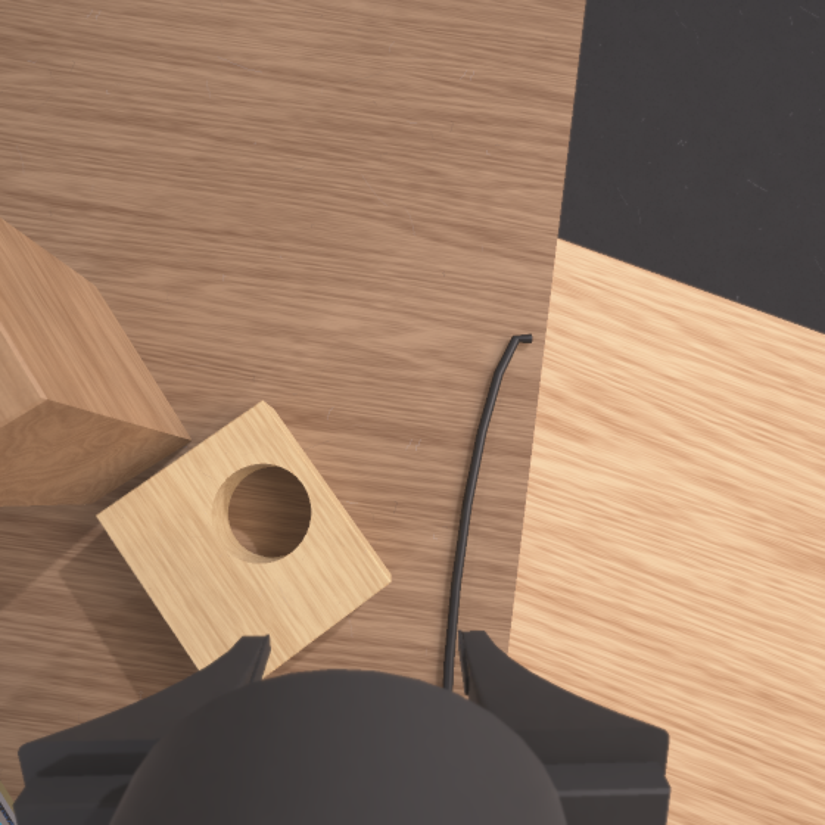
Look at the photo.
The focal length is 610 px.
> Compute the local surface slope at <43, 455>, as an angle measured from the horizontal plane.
90°
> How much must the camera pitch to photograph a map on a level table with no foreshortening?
8°
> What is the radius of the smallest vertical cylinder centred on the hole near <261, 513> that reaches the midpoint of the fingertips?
2 in
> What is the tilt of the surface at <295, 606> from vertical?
90°
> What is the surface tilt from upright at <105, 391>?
0°
